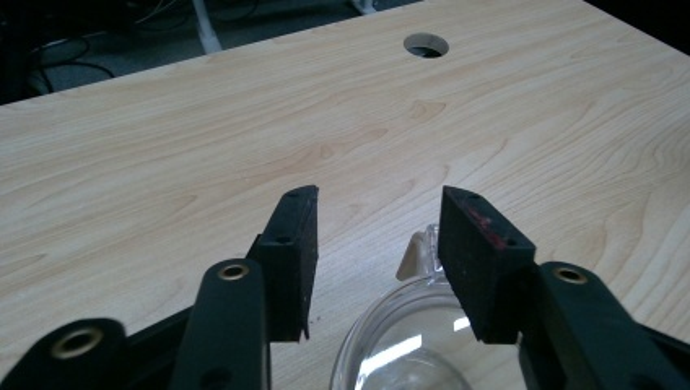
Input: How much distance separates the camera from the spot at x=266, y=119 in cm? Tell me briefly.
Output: Roughly 30.7 cm from the viewpoint.
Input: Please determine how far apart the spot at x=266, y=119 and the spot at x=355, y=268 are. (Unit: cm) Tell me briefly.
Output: Close to 15.8 cm.
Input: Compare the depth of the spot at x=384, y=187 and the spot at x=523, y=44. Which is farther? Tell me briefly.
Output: The spot at x=523, y=44, I'd say.
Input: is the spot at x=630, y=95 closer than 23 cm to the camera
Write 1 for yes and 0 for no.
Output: 0
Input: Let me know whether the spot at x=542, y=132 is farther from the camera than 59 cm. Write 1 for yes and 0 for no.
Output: 0
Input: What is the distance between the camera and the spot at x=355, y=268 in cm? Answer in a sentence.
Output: It's roughly 22.8 cm from the lens.
